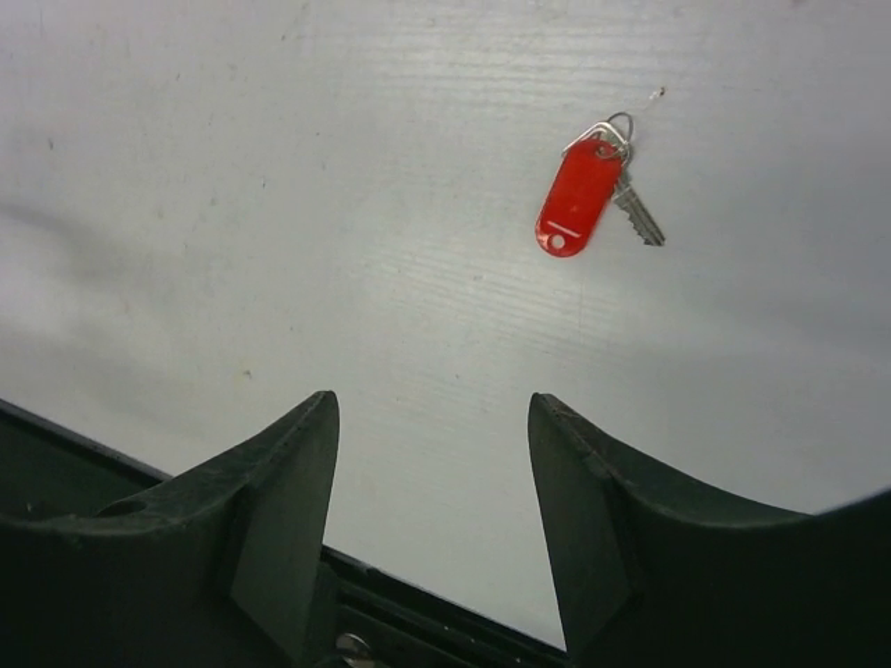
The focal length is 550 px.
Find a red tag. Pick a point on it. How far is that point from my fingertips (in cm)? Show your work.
Where the fingertips would meet: at (431, 401), depth: about 14.9 cm
Red tag: at (589, 173), depth: about 21.3 cm
Forward = object depth - fingertip depth = 21.3 - 14.9 = 6.4 cm
Right of the fingertips: about 6.0 cm
Down from the fingertips: about -8.1 cm
Straight-line distance = sqrt(forward^2 + right^2 + down^2) = sqrt(6.4^2 + 6.0^2 + (-8.1)^2) = 11.9 cm
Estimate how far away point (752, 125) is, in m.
0.190
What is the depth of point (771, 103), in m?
0.185
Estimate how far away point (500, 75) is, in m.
0.218
